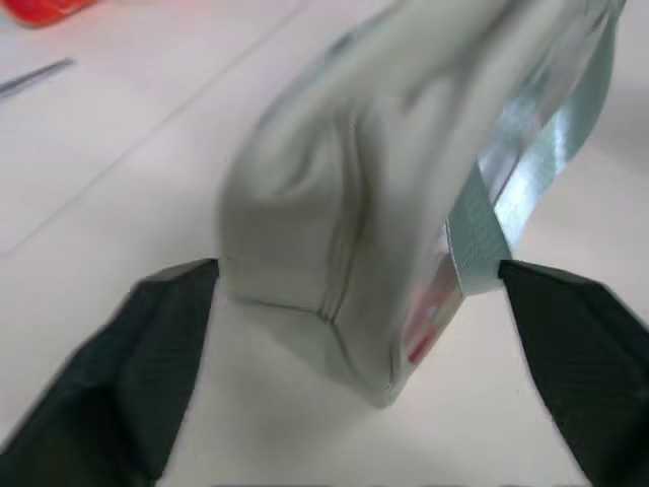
### Tell me if the surface at <143, 348> is farther away than the surface at <416, 153>.
A) No
B) Yes
A

### what depth is the surface at <542, 140> at
A) 26.9 centimeters
B) 9.1 centimeters
C) 15.7 centimeters
C

### Is the surface at <618, 311> further away from the camera than the surface at <437, 347>?
A) No
B) Yes
A

### For this photo, is the surface at <363, 172> or the surface at <621, 458> closer to the camera?
A) the surface at <363, 172>
B) the surface at <621, 458>
B

### distance from the surface at <143, 348> to the surface at <363, 172>?
A) 5.5 centimeters
B) 10.1 centimeters
A

